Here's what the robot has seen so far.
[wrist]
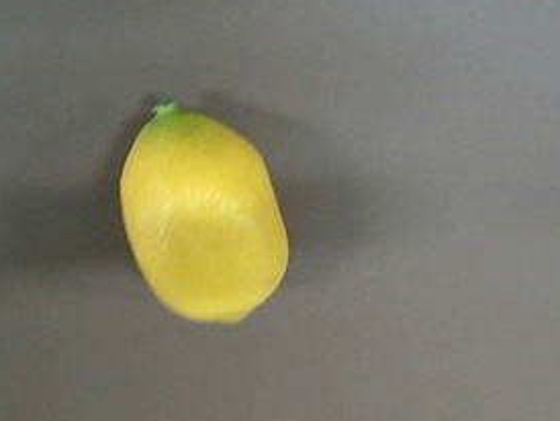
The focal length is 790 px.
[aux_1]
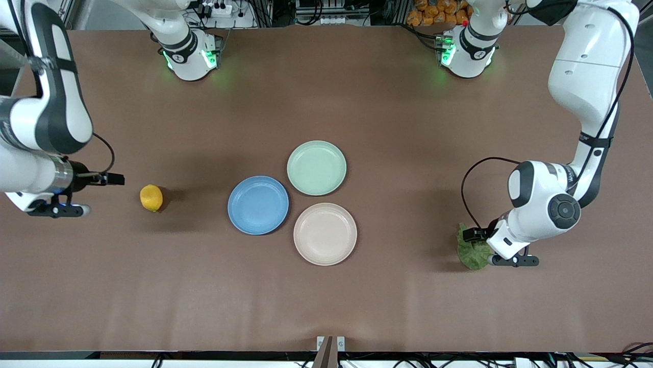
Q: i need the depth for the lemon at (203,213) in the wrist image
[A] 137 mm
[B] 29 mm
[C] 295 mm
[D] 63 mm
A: [C] 295 mm
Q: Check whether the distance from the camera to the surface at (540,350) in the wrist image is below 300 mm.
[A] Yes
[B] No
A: [B] No
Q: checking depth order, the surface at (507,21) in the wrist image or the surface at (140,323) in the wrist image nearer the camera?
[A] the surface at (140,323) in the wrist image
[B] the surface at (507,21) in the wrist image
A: [B] the surface at (507,21) in the wrist image
